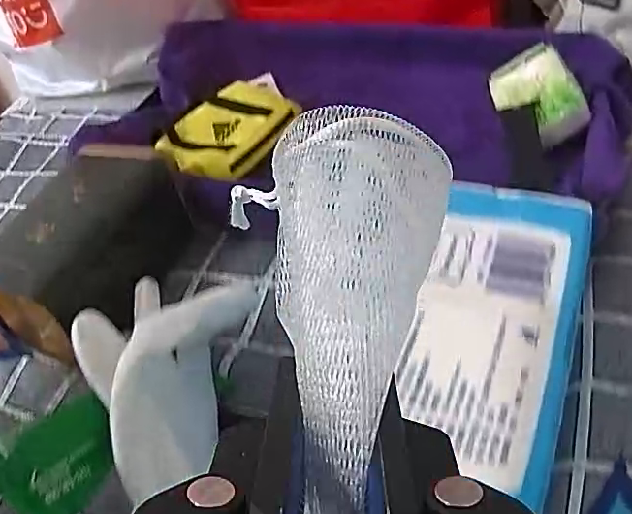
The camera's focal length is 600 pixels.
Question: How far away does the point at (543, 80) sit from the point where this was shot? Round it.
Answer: 35 cm.

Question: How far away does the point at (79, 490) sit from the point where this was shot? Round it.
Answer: 22 cm.

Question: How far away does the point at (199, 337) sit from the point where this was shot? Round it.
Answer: 25 cm.

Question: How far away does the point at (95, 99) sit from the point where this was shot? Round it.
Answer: 53 cm.

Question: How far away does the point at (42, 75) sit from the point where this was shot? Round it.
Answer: 54 cm.

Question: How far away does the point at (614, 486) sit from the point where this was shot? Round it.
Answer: 21 cm.

